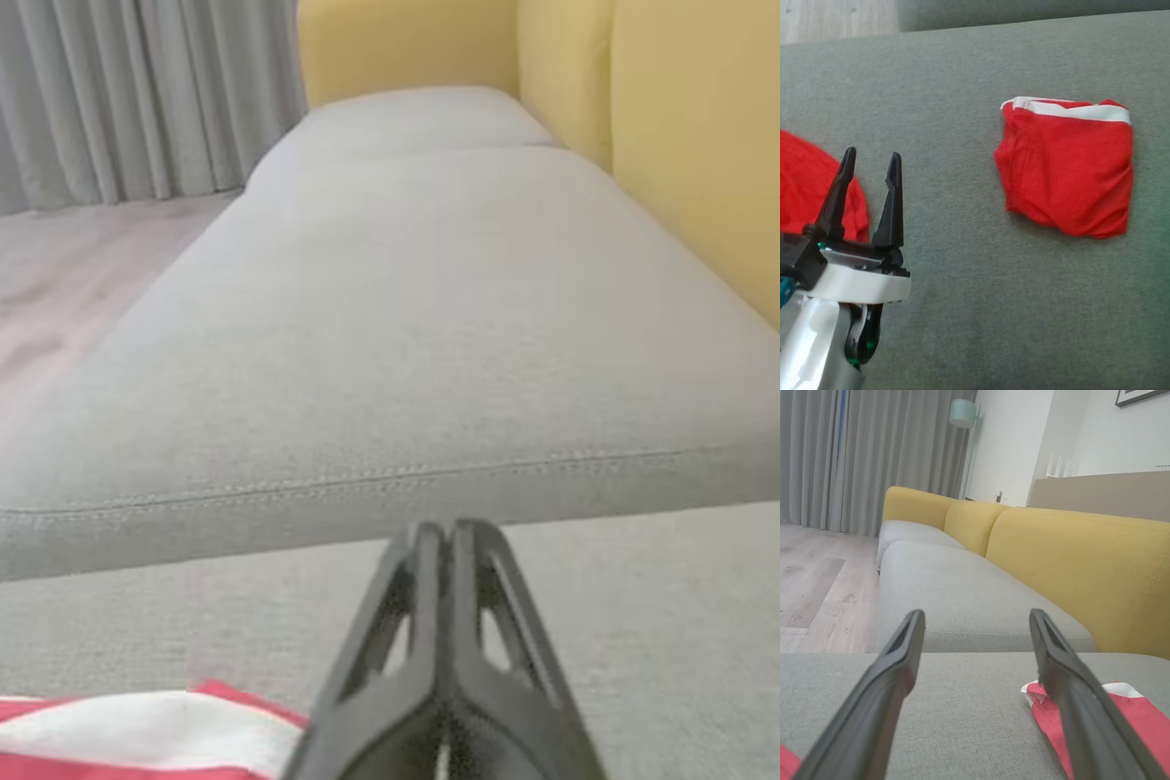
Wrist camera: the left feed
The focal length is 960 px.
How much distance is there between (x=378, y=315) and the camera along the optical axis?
697mm

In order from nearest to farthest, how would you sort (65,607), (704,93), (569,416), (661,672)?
1. (661,672)
2. (65,607)
3. (569,416)
4. (704,93)

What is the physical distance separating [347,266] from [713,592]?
0.55 metres

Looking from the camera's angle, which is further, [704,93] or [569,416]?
[704,93]

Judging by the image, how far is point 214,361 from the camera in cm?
65.9

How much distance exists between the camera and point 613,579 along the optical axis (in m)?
0.35

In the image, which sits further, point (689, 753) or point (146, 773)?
point (689, 753)

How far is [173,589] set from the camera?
0.38 meters

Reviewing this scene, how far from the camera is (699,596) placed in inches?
13.27

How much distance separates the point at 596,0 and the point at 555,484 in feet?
3.83

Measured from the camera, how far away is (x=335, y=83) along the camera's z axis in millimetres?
2672

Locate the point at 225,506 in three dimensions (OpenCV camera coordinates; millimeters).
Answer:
(-93, 67, 545)

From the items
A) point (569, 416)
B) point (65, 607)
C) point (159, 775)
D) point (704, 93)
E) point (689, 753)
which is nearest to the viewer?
point (159, 775)

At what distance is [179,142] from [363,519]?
3.24m

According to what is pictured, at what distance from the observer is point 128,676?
12.34 inches

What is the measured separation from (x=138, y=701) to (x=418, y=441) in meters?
0.34

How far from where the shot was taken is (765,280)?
2.524 feet

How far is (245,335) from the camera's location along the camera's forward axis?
696mm

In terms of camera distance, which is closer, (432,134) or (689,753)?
(689,753)

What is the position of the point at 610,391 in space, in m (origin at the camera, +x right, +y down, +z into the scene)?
(0.132, 0.001, 0.569)

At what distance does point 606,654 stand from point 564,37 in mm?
1601

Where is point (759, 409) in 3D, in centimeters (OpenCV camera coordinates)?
(21.9, 1.2, 55.9)

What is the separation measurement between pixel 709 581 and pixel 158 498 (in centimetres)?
32.4
